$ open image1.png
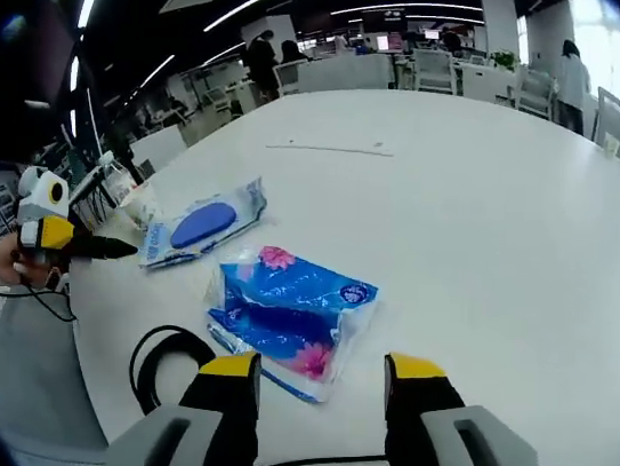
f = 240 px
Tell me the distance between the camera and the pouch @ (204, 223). 33cm.
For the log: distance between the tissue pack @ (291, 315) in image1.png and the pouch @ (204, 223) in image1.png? 22cm.
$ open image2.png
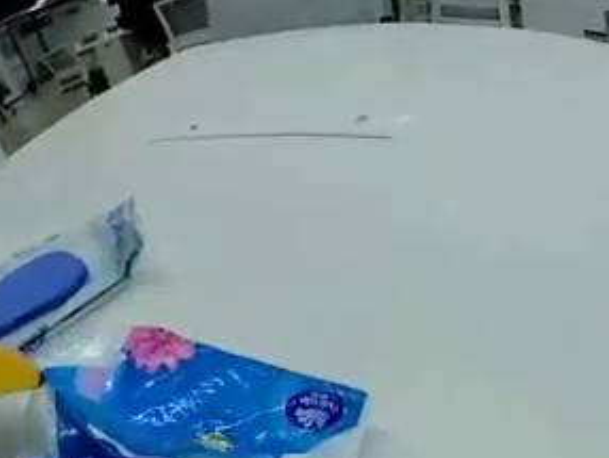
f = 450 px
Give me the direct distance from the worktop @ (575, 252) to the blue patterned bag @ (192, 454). 23cm.
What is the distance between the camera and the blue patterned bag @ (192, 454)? 14cm.
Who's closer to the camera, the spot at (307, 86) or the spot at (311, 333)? The spot at (311, 333).
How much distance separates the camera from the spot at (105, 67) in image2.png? 386cm.
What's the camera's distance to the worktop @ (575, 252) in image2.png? 23cm.
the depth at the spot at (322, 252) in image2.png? 26cm.
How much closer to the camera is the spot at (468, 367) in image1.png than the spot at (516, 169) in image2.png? 18cm.
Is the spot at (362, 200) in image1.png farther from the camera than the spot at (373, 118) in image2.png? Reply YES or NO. NO.
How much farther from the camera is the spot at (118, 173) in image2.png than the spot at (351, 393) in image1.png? 31cm.
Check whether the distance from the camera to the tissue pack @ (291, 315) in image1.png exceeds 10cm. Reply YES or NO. YES.
